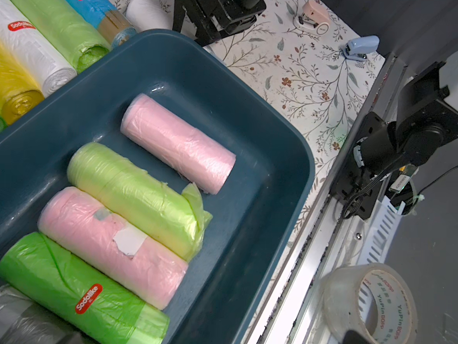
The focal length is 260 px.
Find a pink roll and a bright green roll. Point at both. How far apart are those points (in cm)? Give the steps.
Pink roll: at (164, 134), depth ≈ 28.9 cm
Bright green roll: at (66, 29), depth ≈ 28.8 cm
Offset across the image ≈ 15.4 cm
Depth offset = 28.9 − 28.8 = 0.1 cm
Distance = √(offset across the image² + depth offset²) = √(15.4² + 0.1²) = 15.4 cm
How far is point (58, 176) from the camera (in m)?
0.276
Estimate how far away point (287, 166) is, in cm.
33.4
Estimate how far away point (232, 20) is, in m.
0.280
